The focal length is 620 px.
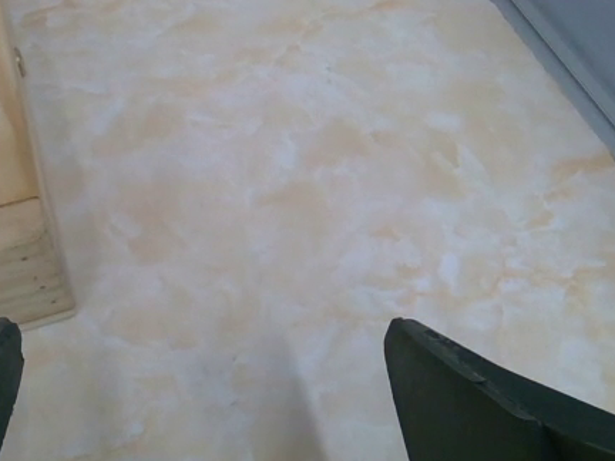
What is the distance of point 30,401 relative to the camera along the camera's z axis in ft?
0.642

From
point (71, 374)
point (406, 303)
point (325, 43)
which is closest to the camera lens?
point (71, 374)

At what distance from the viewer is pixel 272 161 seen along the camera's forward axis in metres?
0.268

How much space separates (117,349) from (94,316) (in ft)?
0.052

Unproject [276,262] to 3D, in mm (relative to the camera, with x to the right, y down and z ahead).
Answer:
(-12, 13, 240)

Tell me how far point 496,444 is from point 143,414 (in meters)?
0.134

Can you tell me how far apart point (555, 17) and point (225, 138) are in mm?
265

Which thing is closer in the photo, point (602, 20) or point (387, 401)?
point (387, 401)

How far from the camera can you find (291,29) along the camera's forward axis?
318 mm

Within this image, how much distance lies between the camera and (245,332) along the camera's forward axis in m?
0.222

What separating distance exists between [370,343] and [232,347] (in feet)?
0.164

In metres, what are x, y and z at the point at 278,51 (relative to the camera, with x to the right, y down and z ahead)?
(-0.015, -0.088, 0.307)

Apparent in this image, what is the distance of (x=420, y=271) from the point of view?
0.247 meters

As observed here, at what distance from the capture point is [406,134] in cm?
28.7

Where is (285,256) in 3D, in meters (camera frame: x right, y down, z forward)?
(-0.009, 0.010, 0.242)

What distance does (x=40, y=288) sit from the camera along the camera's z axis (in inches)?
7.56

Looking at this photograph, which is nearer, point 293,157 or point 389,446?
point 389,446

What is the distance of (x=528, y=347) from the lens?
23.6 centimetres

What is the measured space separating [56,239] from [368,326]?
0.380 ft

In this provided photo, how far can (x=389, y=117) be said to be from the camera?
292 millimetres

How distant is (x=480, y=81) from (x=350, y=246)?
121mm

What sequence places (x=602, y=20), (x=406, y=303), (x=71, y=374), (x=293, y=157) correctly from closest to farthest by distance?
(x=71, y=374)
(x=406, y=303)
(x=293, y=157)
(x=602, y=20)

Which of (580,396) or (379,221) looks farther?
(379,221)
